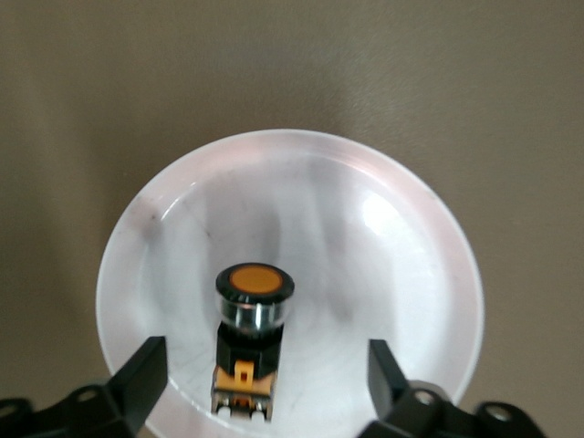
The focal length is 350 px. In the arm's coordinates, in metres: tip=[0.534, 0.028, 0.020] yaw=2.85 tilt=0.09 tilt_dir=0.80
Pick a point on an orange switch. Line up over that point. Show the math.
Orange switch: at (251, 342)
Spot straight below the gripper: (271, 348)
Gap right in the picture ≈ -0.006 m
Gap up in the picture ≈ 0.011 m
Picture right, in the arm's axes = (cos(yaw), sin(yaw)) = (cos(2.85), sin(2.85)) = (-0.958, 0.287)
Picture up, in the arm's axes = (-sin(yaw), cos(yaw)) = (-0.287, -0.958)
Move = gap right * picture right + gap up * picture up = -0.006 * (-0.958, 0.287) + 0.011 * (-0.287, -0.958) = (0.003, -0.012) m
Goal = tip + move = (0.534, 0.028) + (0.003, -0.012) = (0.537, 0.016) m
Length of the move = sqrt(0.003^2 + (-0.012)^2) = 0.012 m
Already lined up (within 0.02 m)? 0.012 < 0.02, so yes
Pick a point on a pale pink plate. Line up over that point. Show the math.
Pale pink plate: at (392, 247)
Spot straight below the gripper: (271, 348)
Gap right in the picture ≈ 0.058 m
Gap up in the picture ≈ 0.044 m
Picture right, in the arm's axes = (cos(yaw), sin(yaw)) = (cos(2.85), sin(2.85)) = (-0.958, 0.287)
Picture up, in the arm's axes = (-sin(yaw), cos(yaw)) = (-0.287, -0.958)
Move = gap right * picture right + gap up * picture up = 0.058 * (-0.958, 0.287) + 0.044 * (-0.287, -0.958) = (-0.068, -0.026) m
Goal = tip + move = (0.534, 0.028) + (-0.068, -0.026) = (0.466, 0.002) m
Length of the move = sqrt((-0.068)^2 + (-0.026)^2) = 0.073 m
Already lined up (within 0.02 m)? 0.073 >= 0.02, so no
